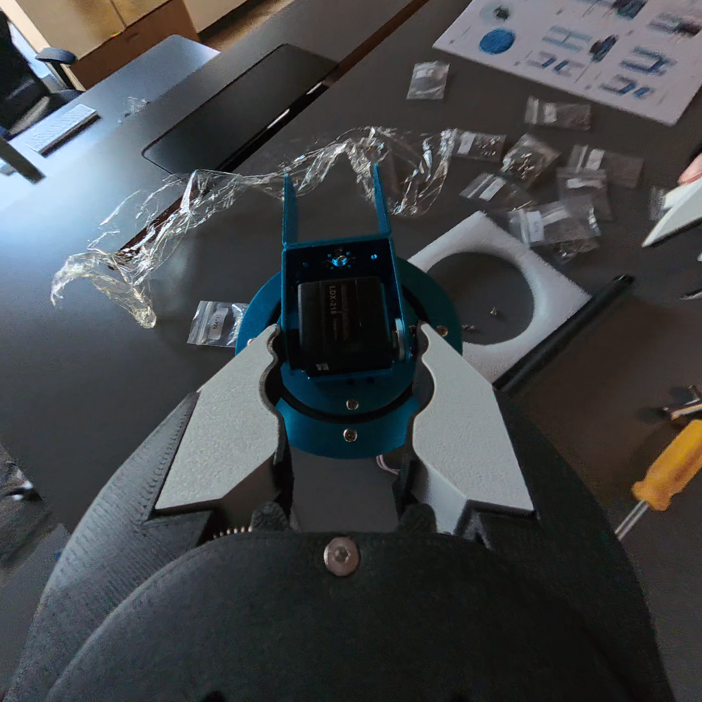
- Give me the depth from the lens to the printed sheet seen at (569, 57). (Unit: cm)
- Looks like 34.4 cm.
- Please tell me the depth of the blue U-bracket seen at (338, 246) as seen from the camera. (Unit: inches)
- I'd say 6.0 in.
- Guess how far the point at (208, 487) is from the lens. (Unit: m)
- That's 0.065 m.
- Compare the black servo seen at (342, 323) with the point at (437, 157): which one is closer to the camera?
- It looks like the black servo seen at (342, 323) is nearer.
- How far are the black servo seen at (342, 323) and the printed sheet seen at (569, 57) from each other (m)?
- It comes to 0.470 m.
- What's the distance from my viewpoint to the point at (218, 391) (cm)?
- Depth: 9.1 cm.
